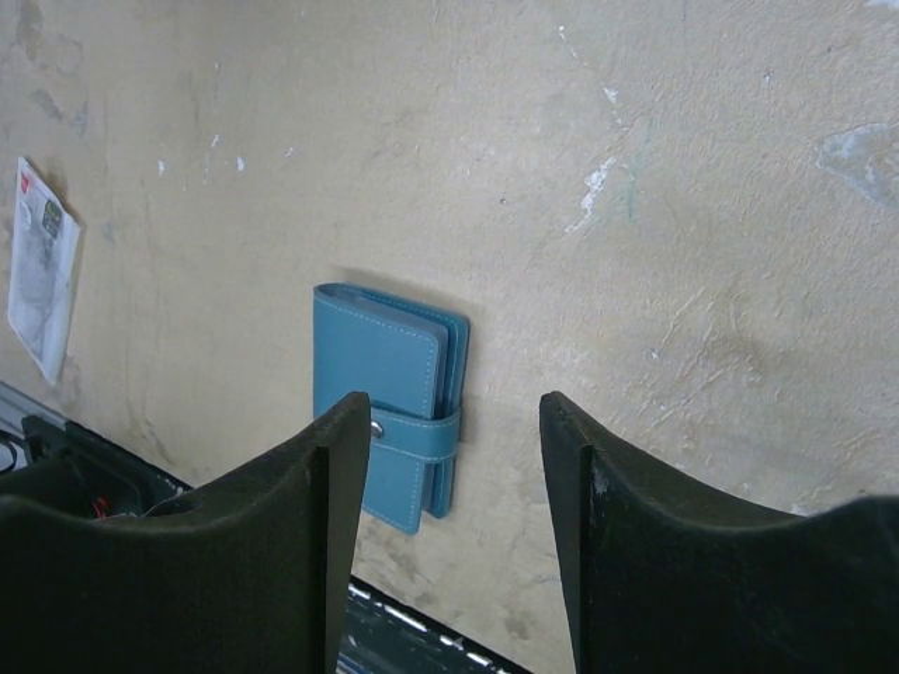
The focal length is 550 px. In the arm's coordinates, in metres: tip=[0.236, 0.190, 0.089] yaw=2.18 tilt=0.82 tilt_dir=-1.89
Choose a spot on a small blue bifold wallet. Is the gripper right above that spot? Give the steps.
Small blue bifold wallet: at (398, 350)
Where the gripper would land: (566, 339)
Error right in the image ~ -0.066 m
Error up in the image ~ -0.009 m
Image right, in the arm's axes = (cos(yaw), sin(yaw)) = (cos(2.18), sin(2.18)) = (-0.572, 0.820)
Image up, in the arm's axes = (-sin(yaw), cos(yaw)) = (-0.820, -0.572)
Move = error right * image right + error up * image up = -0.066 * (-0.572, 0.820) + (-0.009) * (-0.820, -0.572) = (0.045, -0.049) m
Goal = tip + move = (0.236, 0.190) + (0.045, -0.049) = (0.281, 0.141) m
Length of the move = sqrt(0.045**2 + (-0.049)**2) = 0.067 m
Lined up (within 0.02 m)? 0.067 >= 0.02, so no
